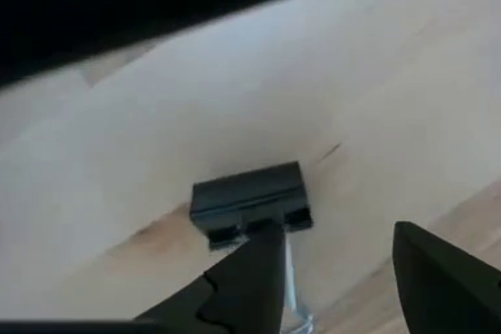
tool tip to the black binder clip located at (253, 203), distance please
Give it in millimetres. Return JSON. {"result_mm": 28}
